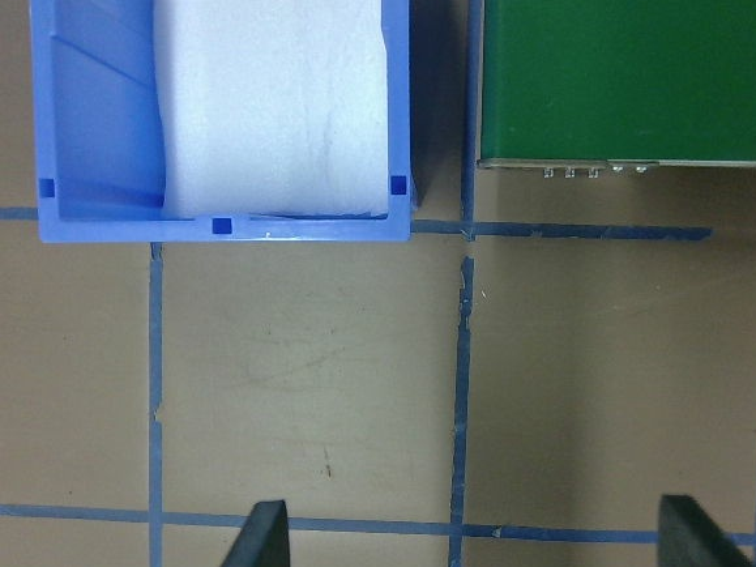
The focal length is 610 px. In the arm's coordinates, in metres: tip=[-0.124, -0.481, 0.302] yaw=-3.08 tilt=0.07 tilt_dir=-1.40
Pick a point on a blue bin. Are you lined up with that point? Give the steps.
Blue bin: pixel (97, 115)
Going straight down, the gripper lands at: (444, 353)
Offset right in the picture ≈ -0.207 m
Offset up in the picture ≈ 0.160 m
Picture right, in the arm's axes = (cos(yaw), sin(yaw)) = (cos(-3.08), sin(-3.08)) = (-0.998, -0.062)
Picture up, in the arm's axes = (-sin(yaw), cos(yaw)) = (0.062, -0.998)
Move = offset right × picture right + offset up × picture up = -0.207 × (-0.998, -0.062) + 0.160 × (0.062, -0.998) = (0.217, -0.147) m
Target = tip + move = (-0.124, -0.481) + (0.217, -0.147) = (0.093, -0.628) m
Distance to move = √(0.217² + (-0.147)²) = 0.262 m
Lined up (within 0.02 m)? 0.262 ≥ 0.02, so no
